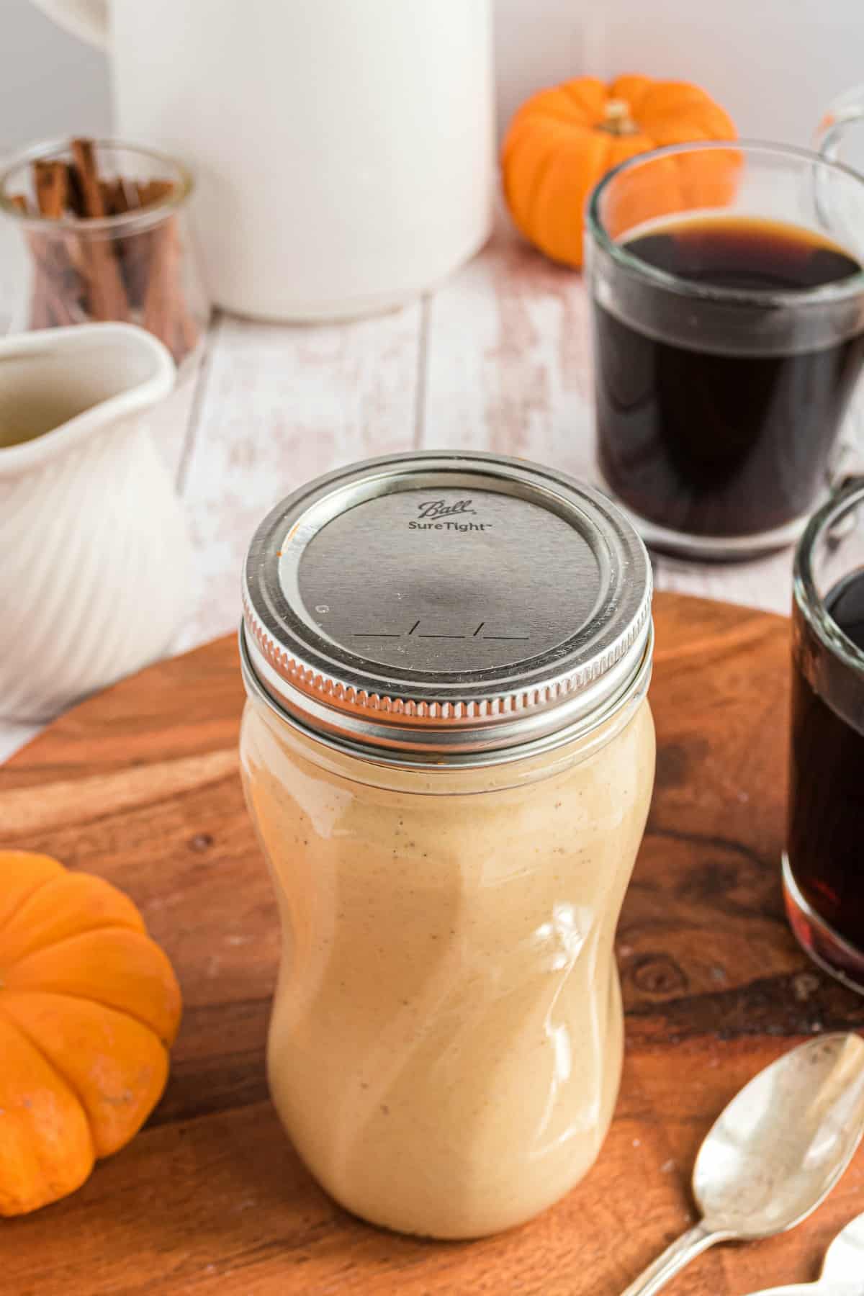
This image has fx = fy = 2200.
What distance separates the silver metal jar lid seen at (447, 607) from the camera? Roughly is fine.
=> About 454 millimetres from the camera.
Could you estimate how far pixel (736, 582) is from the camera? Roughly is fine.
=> Approximately 797 millimetres.
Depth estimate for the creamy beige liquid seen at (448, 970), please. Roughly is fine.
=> Around 477 millimetres.
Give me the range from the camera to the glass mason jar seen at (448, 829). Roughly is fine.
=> Close to 450 millimetres.
